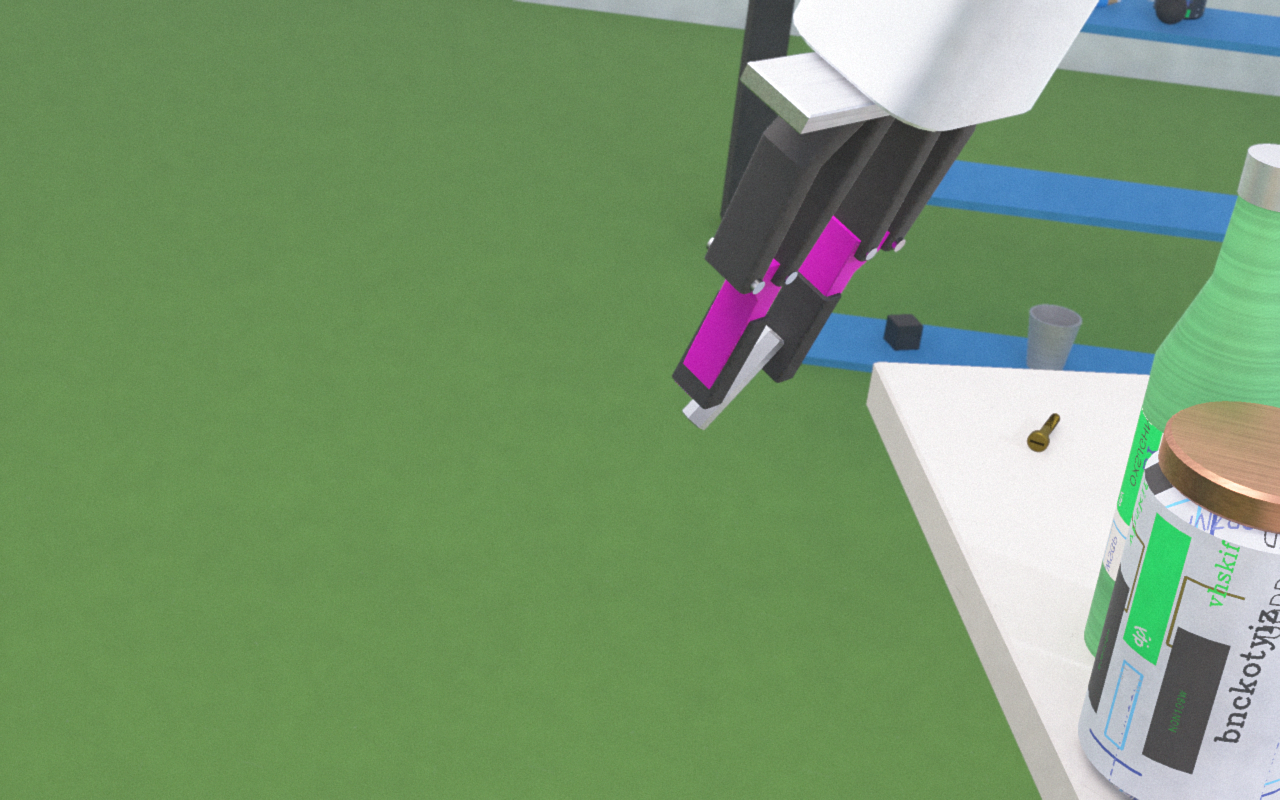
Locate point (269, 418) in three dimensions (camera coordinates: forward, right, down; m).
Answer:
(2.371, -0.459, 0.023)

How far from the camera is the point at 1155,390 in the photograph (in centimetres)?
78.2

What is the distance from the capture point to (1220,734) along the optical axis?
716mm

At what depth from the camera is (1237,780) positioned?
72.5cm

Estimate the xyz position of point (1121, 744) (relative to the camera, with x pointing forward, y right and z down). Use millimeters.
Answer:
(740, 186, 133)

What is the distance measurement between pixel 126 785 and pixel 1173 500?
1.271 m

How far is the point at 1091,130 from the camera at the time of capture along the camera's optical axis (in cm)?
373.4

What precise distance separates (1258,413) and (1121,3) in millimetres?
1918

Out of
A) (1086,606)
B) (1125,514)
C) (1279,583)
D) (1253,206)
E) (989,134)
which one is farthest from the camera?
(989,134)

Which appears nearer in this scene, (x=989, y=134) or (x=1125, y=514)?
(x=1125, y=514)

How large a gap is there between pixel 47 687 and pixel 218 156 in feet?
4.747

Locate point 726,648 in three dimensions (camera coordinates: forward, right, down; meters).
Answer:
(2.034, 0.092, 0.264)

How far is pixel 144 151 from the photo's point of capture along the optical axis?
311.3 cm

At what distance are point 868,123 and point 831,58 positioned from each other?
0.077 ft

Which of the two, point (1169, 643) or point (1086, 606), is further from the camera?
point (1086, 606)

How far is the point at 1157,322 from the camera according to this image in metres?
2.931

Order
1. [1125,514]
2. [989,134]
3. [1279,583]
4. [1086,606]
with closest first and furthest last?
[1279,583]
[1125,514]
[1086,606]
[989,134]

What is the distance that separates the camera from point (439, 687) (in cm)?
192.0

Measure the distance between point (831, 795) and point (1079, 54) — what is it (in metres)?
2.608

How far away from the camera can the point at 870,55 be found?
0.492 m

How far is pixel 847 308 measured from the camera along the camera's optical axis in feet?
9.364

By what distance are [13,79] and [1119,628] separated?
9.775 feet

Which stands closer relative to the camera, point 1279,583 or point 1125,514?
point 1279,583
